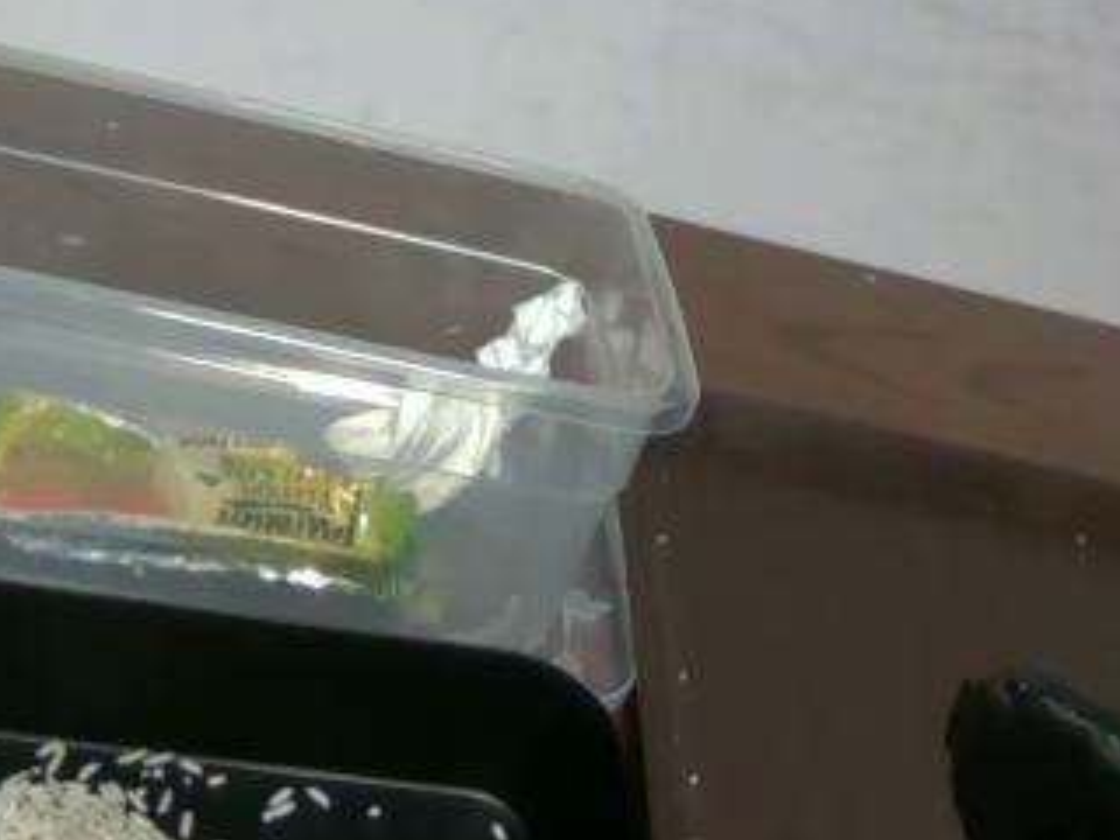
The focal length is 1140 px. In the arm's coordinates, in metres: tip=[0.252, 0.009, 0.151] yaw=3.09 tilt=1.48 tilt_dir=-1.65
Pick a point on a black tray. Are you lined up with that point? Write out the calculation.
Black tray: at (355, 698)
Spot straight below the gripper: below the image
Offset right in the image ≈ 0.016 m
Offset up in the image ≈ 0.125 m
Image right, in the arm's axes = (cos(yaw), sin(yaw)) = (cos(3.09), sin(3.09)) = (-0.999, 0.052)
Image up, in the arm's axes = (-sin(yaw), cos(yaw)) = (-0.052, -0.999)
Move = offset right * image right + offset up * image up = 0.016 * (-0.999, 0.052) + 0.125 * (-0.052, -0.999) = (-0.022, -0.124) m
New position = tip + move = (0.252, 0.009) + (-0.022, -0.124) = (0.230, -0.115) m
Length of the move = sqrt((-0.022)^2 + (-0.124)^2) = 0.126 m
Lined up (within 0.02 m)? 0.126 >= 0.02, so no
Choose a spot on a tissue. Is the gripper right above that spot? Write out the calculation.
Tissue: at (554, 330)
Spot straight below the gripper: below the image
Offset right in the image ≈ 0.065 m
Offset up in the image ≈ 0.254 m
Image right, in the arm's axes = (cos(yaw), sin(yaw)) = (cos(3.09), sin(3.09)) = (-0.999, 0.052)
Image up, in the arm's axes = (-sin(yaw), cos(yaw)) = (-0.052, -0.999)
Move = offset right * image right + offset up * image up = 0.065 * (-0.999, 0.052) + 0.254 * (-0.052, -0.999) = (-0.078, -0.250) m
New position = tip + move = (0.252, 0.009) + (-0.078, -0.250) = (0.174, -0.241) m
Length of the move = sqrt((-0.078)^2 + (-0.250)^2) = 0.262 m
Lined up (within 0.02 m)? 0.262 >= 0.02, so no
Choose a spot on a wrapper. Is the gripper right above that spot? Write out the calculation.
Wrapper: at (183, 488)
Spot straight below the gripper: below the image
Offset right in the image ≈ -0.037 m
Offset up in the image ≈ 0.165 m
Image right, in the arm's axes = (cos(yaw), sin(yaw)) = (cos(3.09), sin(3.09)) = (-0.999, 0.052)
Image up, in the arm's axes = (-sin(yaw), cos(yaw)) = (-0.052, -0.999)
Move = offset right * image right + offset up * image up = -0.037 * (-0.999, 0.052) + 0.165 * (-0.052, -0.999) = (0.028, -0.167) m
New position = tip + move = (0.252, 0.009) + (0.028, -0.167) = (0.280, -0.158) m
Length of the move = sqrt(0.028^2 + (-0.167)^2) = 0.169 m
Lined up (within 0.02 m)? 0.169 >= 0.02, so no
